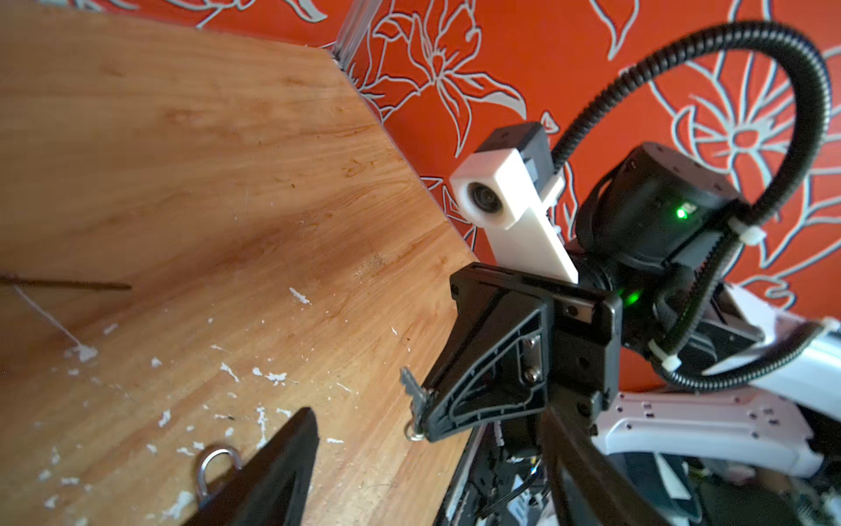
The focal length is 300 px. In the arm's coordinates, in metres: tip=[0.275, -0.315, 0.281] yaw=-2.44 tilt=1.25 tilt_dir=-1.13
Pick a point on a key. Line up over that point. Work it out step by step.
Key: pixel (412, 389)
Spot straight below the gripper: (237, 483)
Error right in the picture ≈ 0.017 m
Error up in the picture ≈ 0.020 m
Picture right, in the arm's axes = (cos(yaw), sin(yaw)) = (cos(-2.44), sin(-2.44)) = (-0.764, -0.645)
Picture up, in the arm's axes = (-sin(yaw), cos(yaw)) = (0.645, -0.764)
Move = error right * picture right + error up * picture up = 0.017 * (-0.764, -0.645) + 0.020 * (0.645, -0.764) = (0.000, -0.026) m
Target = tip + move = (0.275, -0.315) + (0.000, -0.026) = (0.275, -0.341) m
Length of the move = sqrt(0.000^2 + (-0.026)^2) = 0.026 m
Lined up before the move (within 0.02 m)? 0.026 >= 0.02, so no
